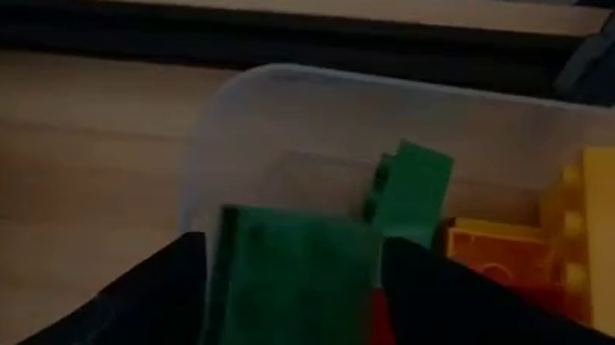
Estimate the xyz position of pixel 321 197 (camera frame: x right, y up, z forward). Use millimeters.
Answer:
(5, -11, 209)

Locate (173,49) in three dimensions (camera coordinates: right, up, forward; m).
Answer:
(-0.057, 0.052, 0.204)

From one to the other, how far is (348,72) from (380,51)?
0.052 ft

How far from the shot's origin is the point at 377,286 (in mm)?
127

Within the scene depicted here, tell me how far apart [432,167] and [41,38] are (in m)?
0.168

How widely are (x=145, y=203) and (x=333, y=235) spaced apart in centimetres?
11.3

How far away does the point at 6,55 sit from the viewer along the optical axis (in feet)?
0.709

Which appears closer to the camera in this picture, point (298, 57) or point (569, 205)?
point (569, 205)

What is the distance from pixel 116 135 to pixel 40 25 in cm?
5.7

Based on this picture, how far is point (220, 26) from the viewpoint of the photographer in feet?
0.673

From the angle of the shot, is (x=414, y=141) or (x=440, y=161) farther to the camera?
(x=414, y=141)

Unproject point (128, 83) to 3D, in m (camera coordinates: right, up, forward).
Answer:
(-0.081, 0.040, 0.216)

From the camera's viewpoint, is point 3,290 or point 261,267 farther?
point 3,290

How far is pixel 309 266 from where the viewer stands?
0.410 feet

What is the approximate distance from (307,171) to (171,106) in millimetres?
67

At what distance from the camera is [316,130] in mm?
212

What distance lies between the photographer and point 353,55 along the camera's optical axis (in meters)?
0.203

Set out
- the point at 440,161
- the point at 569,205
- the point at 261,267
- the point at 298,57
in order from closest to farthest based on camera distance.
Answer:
the point at 261,267 < the point at 569,205 < the point at 440,161 < the point at 298,57

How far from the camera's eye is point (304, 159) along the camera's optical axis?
0.692ft

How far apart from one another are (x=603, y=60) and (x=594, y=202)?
0.224ft

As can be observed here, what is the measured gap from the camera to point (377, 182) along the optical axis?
0.580 feet

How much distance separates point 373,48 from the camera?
20.4 cm

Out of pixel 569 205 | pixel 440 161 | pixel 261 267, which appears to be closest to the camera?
pixel 261 267
